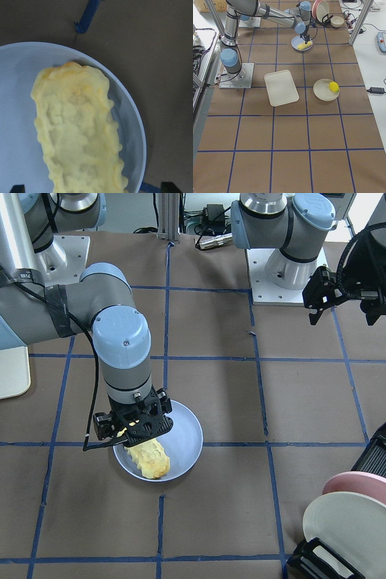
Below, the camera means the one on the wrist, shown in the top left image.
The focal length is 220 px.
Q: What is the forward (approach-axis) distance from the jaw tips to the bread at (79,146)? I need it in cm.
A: 1.9 centimeters.
